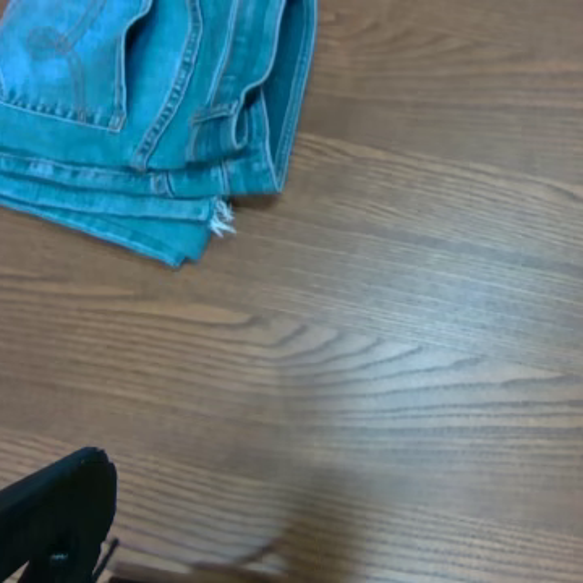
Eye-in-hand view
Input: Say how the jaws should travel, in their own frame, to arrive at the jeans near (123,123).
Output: In gripper coordinates, the offset from the fingertips to the jeans is 186 mm left, 12 mm up and 343 mm forward.
